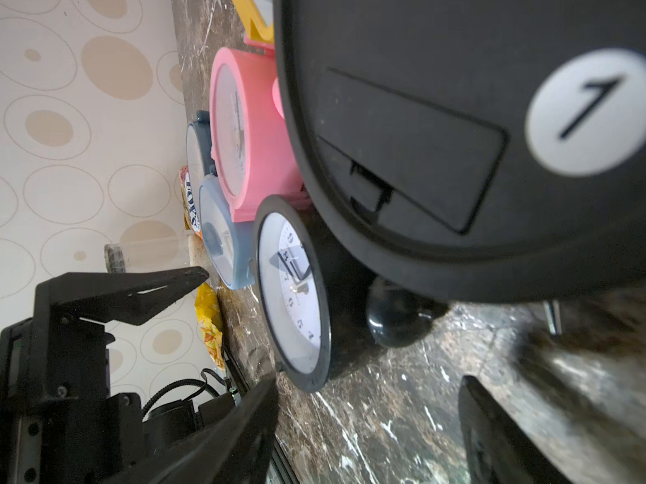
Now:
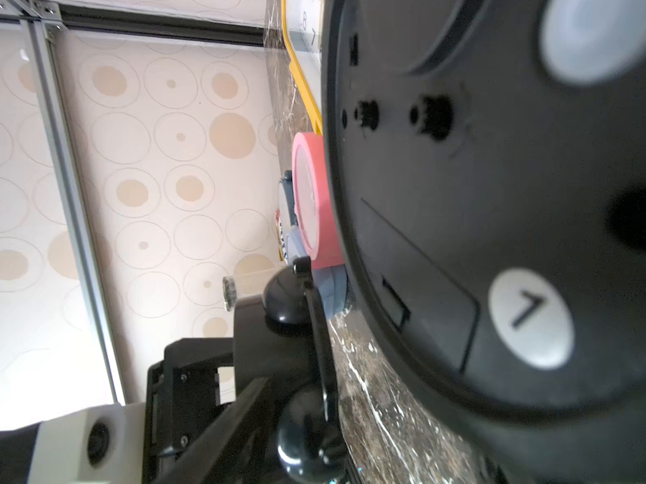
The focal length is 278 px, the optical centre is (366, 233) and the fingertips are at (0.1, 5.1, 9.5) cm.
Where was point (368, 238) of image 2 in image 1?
[335, 120]
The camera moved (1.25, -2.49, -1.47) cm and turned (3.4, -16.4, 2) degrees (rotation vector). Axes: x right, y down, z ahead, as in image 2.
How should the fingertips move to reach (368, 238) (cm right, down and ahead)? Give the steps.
In image 1: (335, 120)
Lens distortion: small
Corrected for the turn = (335, 120) rotated by (-3.4, 16.4, -2) degrees = (411, 138)
Shift in y = 138 - 238 = -100 px
Pixels from centre = 138 - 233 = -95 px
Depth = (focal length · move down - pixels from centre · move ahead) / shift = (278 · (-2.49) - (-95) · (-1.47)) / (-100) = (-692.22 - 139.65) / (-100) = -831.87 / (-100) = 8.3 cm
Right of the camera = (x - centre x) · depth / focal length = (368 - 366) · 8.3 / 278 = 0.1 cm
Down from the camera = (y - centre y) · depth / focal length = (238 - 233) · 8.3 / 278 = 0.1 cm
From the fingertips = (right, down, depth) - fingertips = (0.1, 0.1, 8.3) - (0.1, 5.1, 9.5) = (0.0, -5.0, -1.2) cm
Would the fingertips close on that exact spot? no
